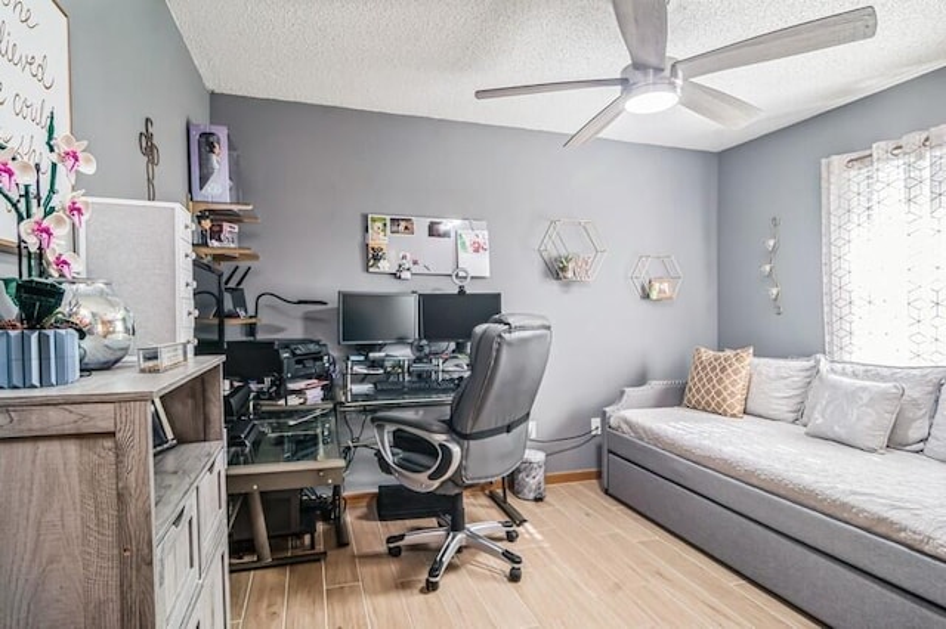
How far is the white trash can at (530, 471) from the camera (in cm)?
309.4
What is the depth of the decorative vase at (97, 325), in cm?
100.4
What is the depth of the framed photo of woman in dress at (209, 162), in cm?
232.4
